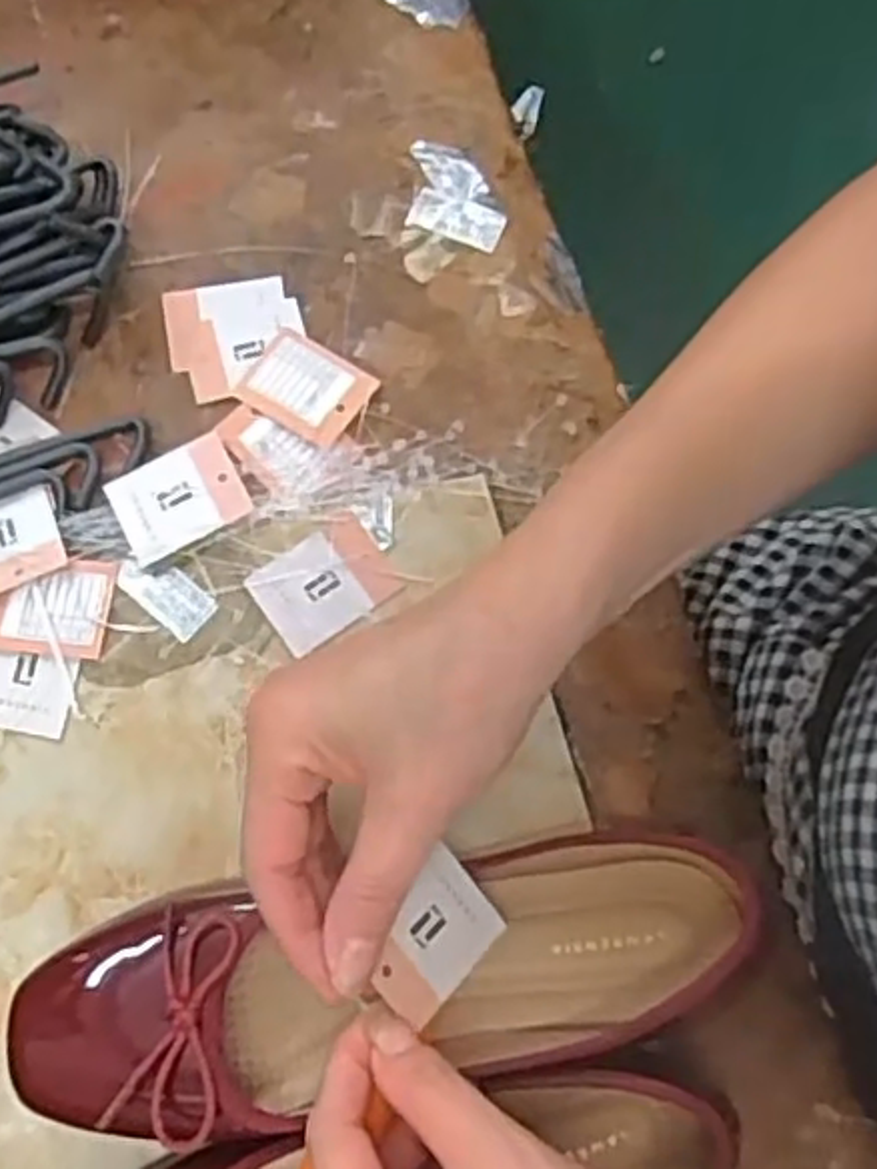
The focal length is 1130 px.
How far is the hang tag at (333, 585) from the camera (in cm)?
43.4
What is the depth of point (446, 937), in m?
0.34
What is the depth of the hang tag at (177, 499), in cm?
43.7
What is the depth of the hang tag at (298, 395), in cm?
46.5
